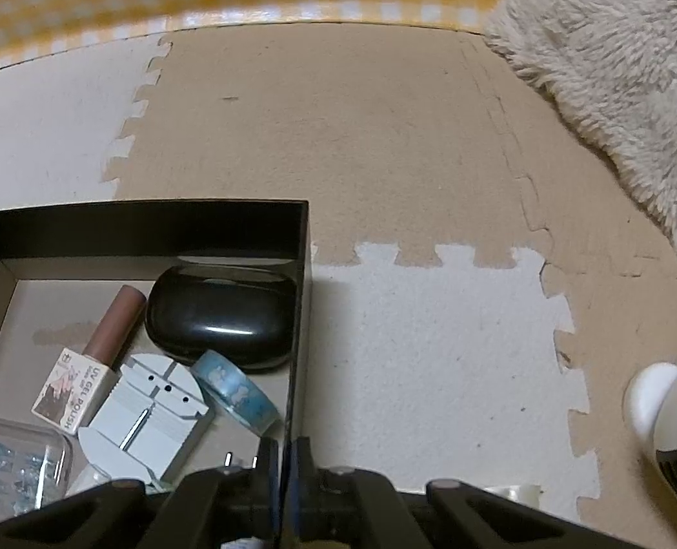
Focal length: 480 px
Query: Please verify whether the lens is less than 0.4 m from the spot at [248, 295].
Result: yep
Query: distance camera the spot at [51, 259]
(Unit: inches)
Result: 9.6 in
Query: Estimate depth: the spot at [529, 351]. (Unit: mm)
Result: 248 mm
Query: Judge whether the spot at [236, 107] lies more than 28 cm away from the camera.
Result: yep
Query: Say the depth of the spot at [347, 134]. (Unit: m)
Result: 0.336 m
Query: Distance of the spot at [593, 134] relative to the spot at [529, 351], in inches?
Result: 7.7 in
